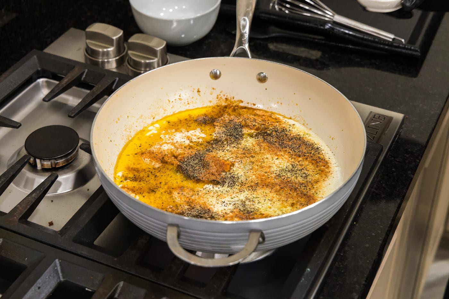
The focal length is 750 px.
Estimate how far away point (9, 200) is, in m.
0.873
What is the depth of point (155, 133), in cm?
94.9
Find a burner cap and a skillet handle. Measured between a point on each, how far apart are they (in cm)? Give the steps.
Burner cap: pixel (52, 146), depth ≈ 89.9 cm
Skillet handle: pixel (211, 262), depth ≈ 69.2 cm
Gap in the image plane ≈ 22.1 cm
Depth gap = 89.9 − 69.2 = 20.7 cm
Distance = √(gap in the image plane² + depth gap²) = √(22.1² + 20.7²) = 30.3 cm
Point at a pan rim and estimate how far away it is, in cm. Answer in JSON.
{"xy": [228, 222], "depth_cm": 70.3}
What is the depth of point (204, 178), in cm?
86.1
